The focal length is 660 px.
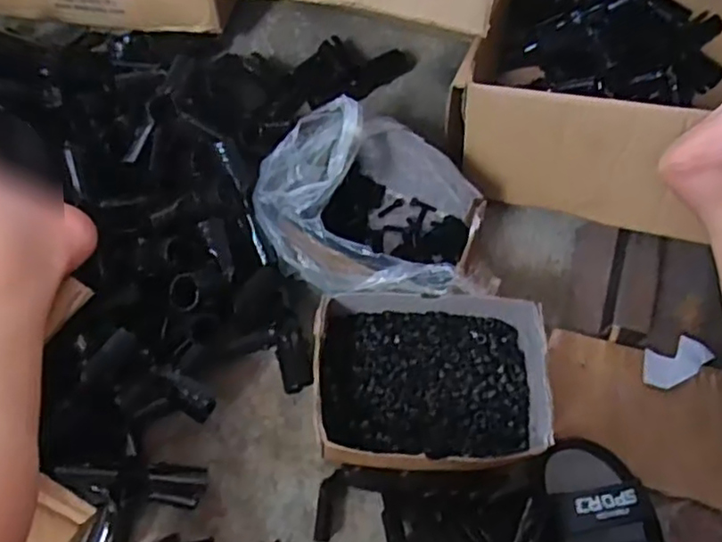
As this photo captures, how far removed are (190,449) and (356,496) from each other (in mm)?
170

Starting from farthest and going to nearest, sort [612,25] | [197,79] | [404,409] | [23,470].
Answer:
[612,25] > [197,79] > [404,409] > [23,470]

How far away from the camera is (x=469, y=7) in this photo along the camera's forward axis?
70.9 cm

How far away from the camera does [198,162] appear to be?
661 mm

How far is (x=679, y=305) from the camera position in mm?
746

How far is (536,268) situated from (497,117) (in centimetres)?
17.7

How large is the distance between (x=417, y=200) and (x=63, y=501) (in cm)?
47.3

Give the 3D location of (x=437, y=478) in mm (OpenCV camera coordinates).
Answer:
(74, 202, 641)

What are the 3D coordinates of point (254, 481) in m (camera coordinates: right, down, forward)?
(-0.103, 0.204, 0.638)

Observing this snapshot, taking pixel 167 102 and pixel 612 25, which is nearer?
pixel 167 102

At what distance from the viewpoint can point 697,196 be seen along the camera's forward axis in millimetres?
593

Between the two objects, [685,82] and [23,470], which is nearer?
[23,470]

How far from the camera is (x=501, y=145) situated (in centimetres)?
72.4

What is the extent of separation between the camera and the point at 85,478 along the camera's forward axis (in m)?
0.58

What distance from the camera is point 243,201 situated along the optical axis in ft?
2.13

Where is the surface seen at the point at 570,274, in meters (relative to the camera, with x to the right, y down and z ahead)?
(0.241, 0.004, 0.755)

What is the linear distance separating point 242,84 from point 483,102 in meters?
0.30

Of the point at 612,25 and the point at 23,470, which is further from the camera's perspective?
the point at 612,25

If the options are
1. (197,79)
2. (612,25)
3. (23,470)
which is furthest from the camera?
(612,25)

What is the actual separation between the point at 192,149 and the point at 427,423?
1.169ft

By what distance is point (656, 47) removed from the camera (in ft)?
2.48

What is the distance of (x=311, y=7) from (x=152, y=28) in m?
0.22

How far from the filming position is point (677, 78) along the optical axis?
0.78 meters
